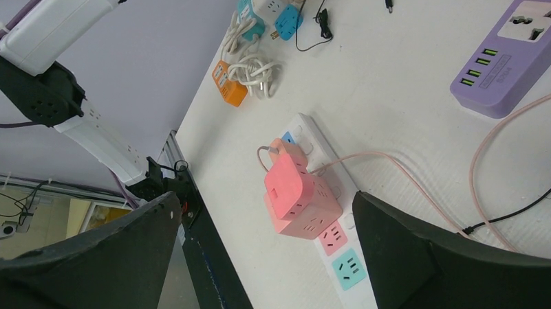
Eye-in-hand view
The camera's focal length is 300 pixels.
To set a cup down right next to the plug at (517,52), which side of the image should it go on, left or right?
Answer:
right
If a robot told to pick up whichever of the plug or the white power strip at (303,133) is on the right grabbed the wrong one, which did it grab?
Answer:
the white power strip
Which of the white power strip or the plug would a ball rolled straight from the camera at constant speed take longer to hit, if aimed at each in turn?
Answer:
the white power strip
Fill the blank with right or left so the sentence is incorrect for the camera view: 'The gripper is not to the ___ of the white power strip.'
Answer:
left
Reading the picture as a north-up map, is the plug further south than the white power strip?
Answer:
no
